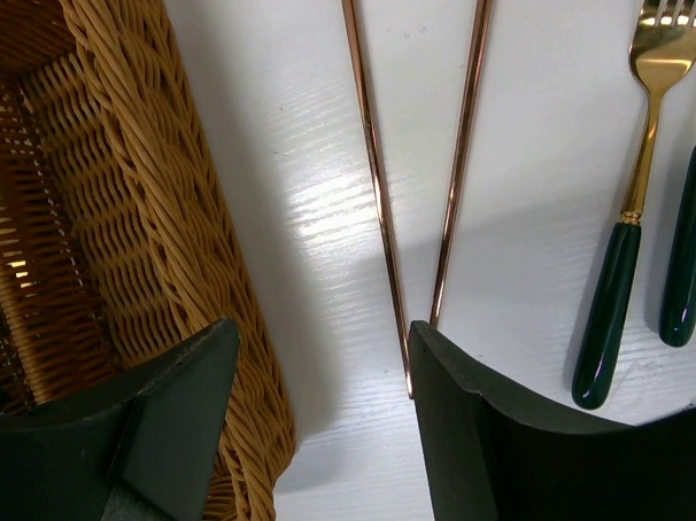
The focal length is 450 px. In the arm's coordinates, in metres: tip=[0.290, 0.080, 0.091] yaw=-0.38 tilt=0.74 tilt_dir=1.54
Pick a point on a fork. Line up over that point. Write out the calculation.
Fork: pixel (664, 43)
Spot straight below the gripper: (375, 283)
Error right in the image ≈ 0.111 m
Error up in the image ≈ 0.102 m
Image right, in the arm's axes = (cos(yaw), sin(yaw)) = (cos(-0.38), sin(-0.38)) = (0.929, -0.371)
Image up, in the arm's axes = (-sin(yaw), cos(yaw)) = (0.371, 0.929)
Move = error right × image right + error up × image up = 0.111 × (0.929, -0.371) + 0.102 × (0.371, 0.929) = (0.141, 0.054) m
Goal = tip + move = (0.290, 0.080) + (0.141, 0.054) = (0.431, 0.134) m
Distance to move = √(0.141² + 0.054²) = 0.151 m
Already lined up (within 0.02 m)? 0.151 ≥ 0.02, so no
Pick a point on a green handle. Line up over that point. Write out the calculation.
Green handle: pixel (605, 326)
Spot straight below the gripper: (375, 283)
Error right in the image ≈ 0.101 m
Error up in the image ≈ -0.011 m
Image right, in the arm's axes = (cos(yaw), sin(yaw)) = (cos(-0.38), sin(-0.38)) = (0.929, -0.371)
Image up, in the arm's axes = (-sin(yaw), cos(yaw)) = (0.371, 0.929)
Move = error right × image right + error up × image up = 0.101 × (0.929, -0.371) + (-0.011) × (0.371, 0.929) = (0.090, -0.048) m
Goal = tip + move = (0.290, 0.080) + (0.090, -0.048) = (0.380, 0.032) m
Distance to move = √(0.090² + (-0.048)²) = 0.102 m
Already lined up (within 0.02 m)? 0.102 ≥ 0.02, so no
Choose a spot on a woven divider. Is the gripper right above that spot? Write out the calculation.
Woven divider: pixel (79, 117)
Spot straight below the gripper: (375, 283)
Error right in the image ≈ -0.162 m
Error up in the image ≈ 0.083 m
Image right, in the arm's axes = (cos(yaw), sin(yaw)) = (cos(-0.38), sin(-0.38)) = (0.929, -0.371)
Image up, in the arm's axes = (-sin(yaw), cos(yaw)) = (0.371, 0.929)
Move = error right × image right + error up × image up = -0.162 × (0.929, -0.371) + 0.083 × (0.371, 0.929) = (-0.120, 0.137) m
Goal = tip + move = (0.290, 0.080) + (-0.120, 0.137) = (0.170, 0.217) m
Distance to move = √((-0.120)² + 0.137²) = 0.182 m
Lined up (within 0.02 m)? 0.182 ≥ 0.02, so no
